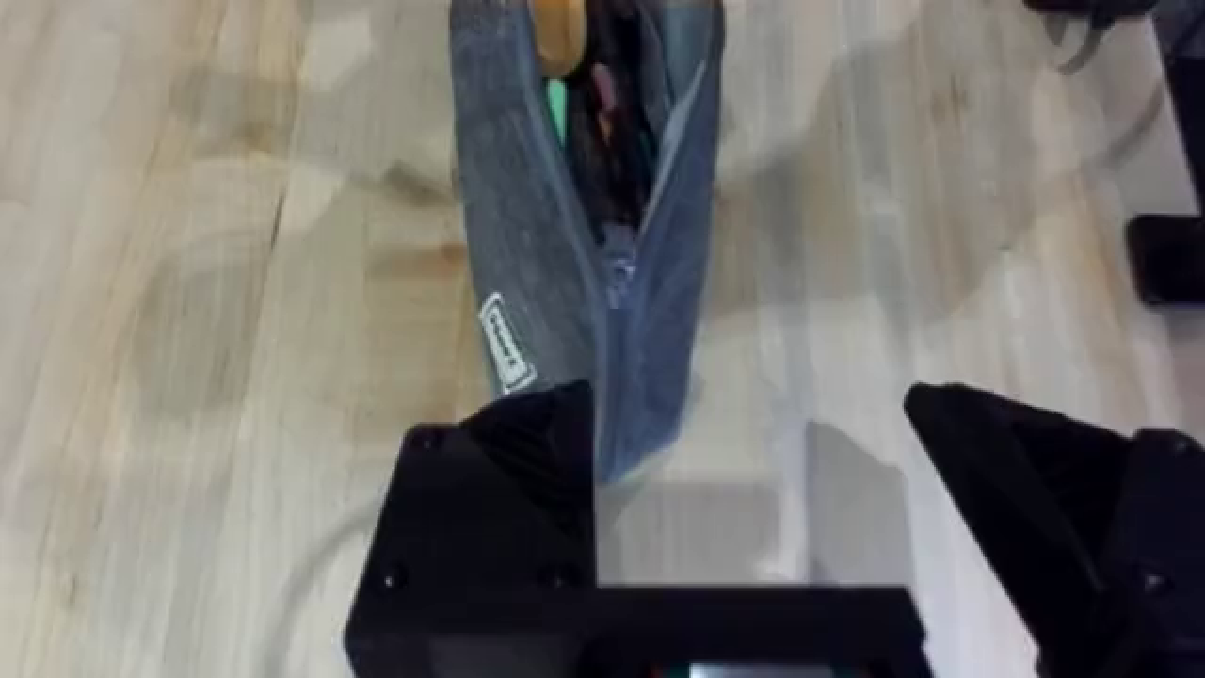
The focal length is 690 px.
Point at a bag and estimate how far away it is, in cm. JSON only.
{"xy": [588, 285], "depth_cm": 21.9}
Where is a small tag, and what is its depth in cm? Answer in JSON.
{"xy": [516, 370], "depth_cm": 25.9}
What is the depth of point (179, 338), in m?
0.306
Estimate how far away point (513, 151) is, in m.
0.242
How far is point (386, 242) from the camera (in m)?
0.322
